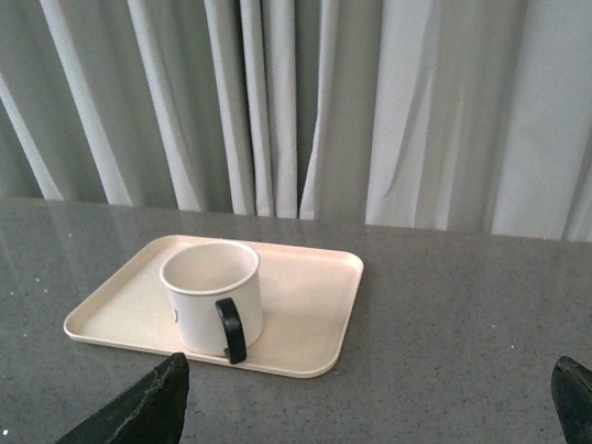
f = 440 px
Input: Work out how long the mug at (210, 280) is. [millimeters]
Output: 119mm
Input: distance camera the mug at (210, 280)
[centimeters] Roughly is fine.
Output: 48cm
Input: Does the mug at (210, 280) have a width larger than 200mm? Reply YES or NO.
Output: NO
